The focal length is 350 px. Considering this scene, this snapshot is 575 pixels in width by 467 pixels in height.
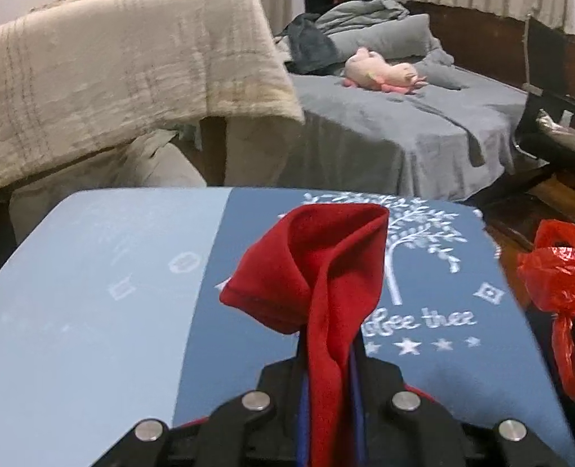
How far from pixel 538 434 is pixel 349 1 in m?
1.923

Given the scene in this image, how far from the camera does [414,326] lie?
255mm

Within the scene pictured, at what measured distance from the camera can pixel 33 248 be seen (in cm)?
34.1

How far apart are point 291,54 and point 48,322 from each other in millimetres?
1593

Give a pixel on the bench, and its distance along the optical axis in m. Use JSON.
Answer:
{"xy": [74, 305], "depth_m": 0.271}

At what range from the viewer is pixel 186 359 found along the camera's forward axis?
233 mm

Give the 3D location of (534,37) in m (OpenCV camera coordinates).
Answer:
(0.920, -0.789, 0.926)

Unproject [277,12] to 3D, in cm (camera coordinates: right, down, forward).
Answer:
(-13.4, -183.8, 246.4)

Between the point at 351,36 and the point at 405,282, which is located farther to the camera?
the point at 351,36

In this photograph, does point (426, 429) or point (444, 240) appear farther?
point (444, 240)

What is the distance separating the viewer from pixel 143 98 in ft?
1.746

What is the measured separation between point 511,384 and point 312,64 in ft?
5.169

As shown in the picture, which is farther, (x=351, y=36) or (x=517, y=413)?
(x=351, y=36)

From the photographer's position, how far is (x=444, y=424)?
0.062 m

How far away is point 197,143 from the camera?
6.302 feet

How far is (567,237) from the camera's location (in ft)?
0.431

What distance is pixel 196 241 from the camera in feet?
1.137

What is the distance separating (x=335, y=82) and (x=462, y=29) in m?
1.872
